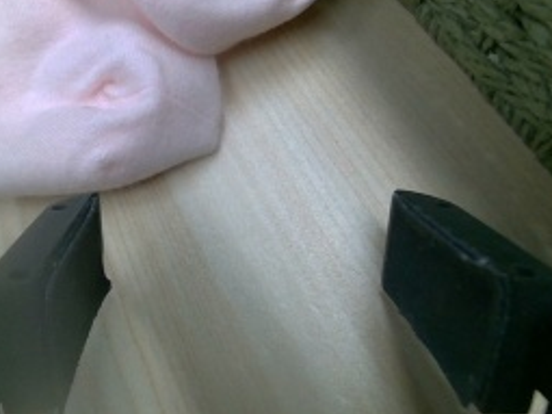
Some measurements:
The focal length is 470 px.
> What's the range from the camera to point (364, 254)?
Maybe 4.5 in.
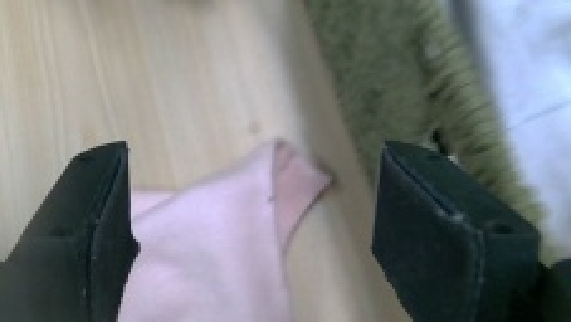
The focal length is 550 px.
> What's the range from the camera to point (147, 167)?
Maybe 9.9 in.
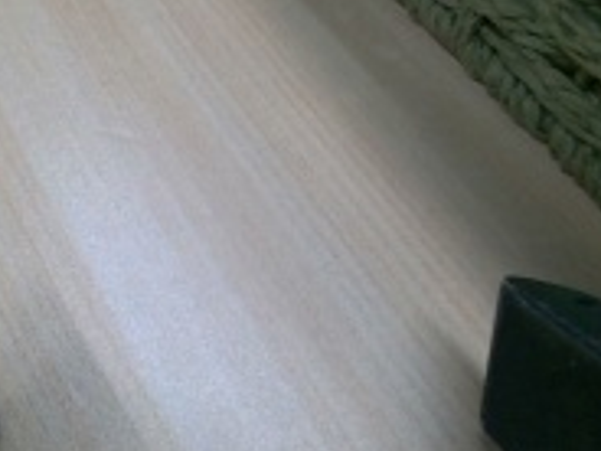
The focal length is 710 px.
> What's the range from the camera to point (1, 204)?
Maybe 4.6 in.
